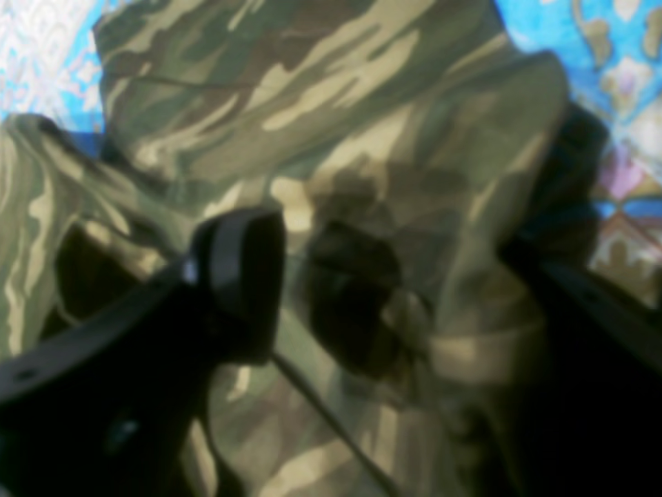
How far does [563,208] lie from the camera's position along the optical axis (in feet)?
0.29

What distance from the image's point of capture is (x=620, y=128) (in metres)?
0.10

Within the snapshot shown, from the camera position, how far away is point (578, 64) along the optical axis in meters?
0.10

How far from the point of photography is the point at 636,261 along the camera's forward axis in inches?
3.41

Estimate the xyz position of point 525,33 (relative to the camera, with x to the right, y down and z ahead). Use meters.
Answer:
(0.060, -0.066, 0.110)

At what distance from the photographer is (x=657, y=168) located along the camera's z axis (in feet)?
0.31

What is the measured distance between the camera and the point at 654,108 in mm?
95

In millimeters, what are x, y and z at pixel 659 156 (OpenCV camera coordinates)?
(90, -25, 95)

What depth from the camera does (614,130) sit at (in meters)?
0.10

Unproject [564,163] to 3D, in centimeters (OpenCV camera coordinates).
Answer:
(5.9, -2.1, 8.9)

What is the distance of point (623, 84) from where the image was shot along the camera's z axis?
0.10m

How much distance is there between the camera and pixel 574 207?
88 millimetres
